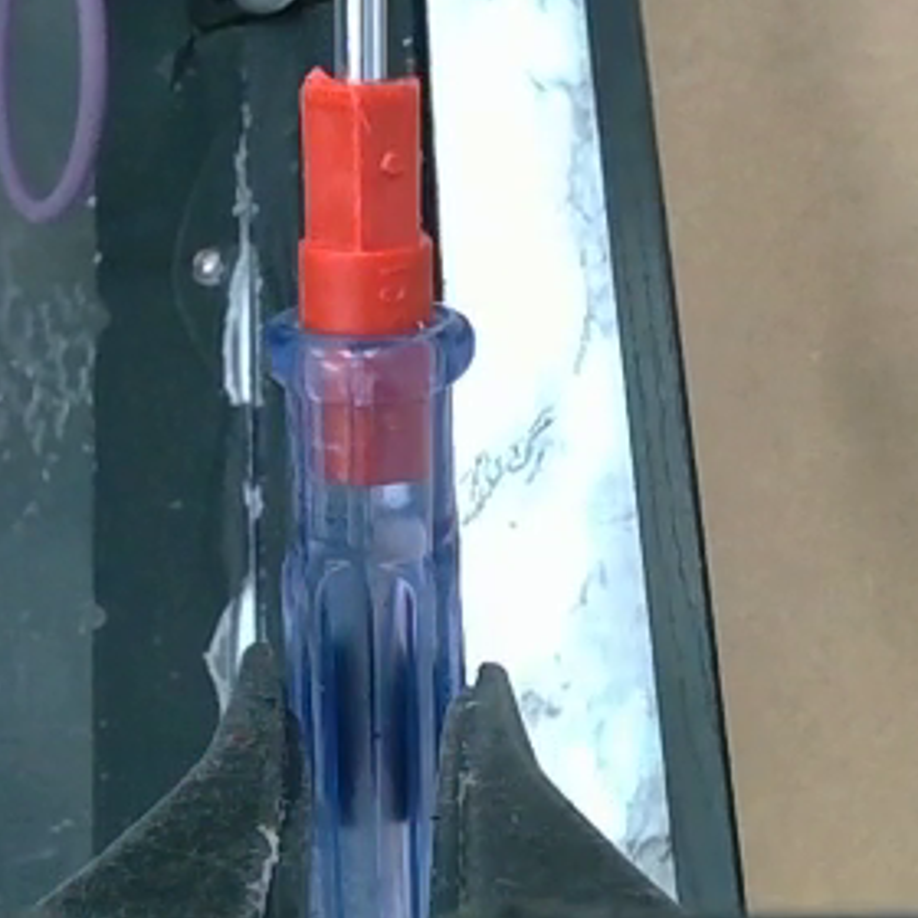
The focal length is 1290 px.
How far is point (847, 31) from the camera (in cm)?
33.2
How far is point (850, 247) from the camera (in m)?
0.32
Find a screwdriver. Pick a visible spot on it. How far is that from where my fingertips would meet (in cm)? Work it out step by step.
Where the fingertips would meet: at (415, 690), depth: about 14.9 cm
Screwdriver: at (365, 355), depth: about 11.8 cm
Ahead = object depth - fingertip depth = 11.8 - 14.9 = -3.1 cm
Right of the fingertips: about -0.3 cm
Down from the fingertips: about -3.5 cm
Total distance = sqrt(ahead^2 + right^2 + down^2) = sqrt((-3.1)^2 + (-0.3)^2 + (-3.5)^2) = 4.7 cm
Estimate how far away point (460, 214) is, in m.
0.39
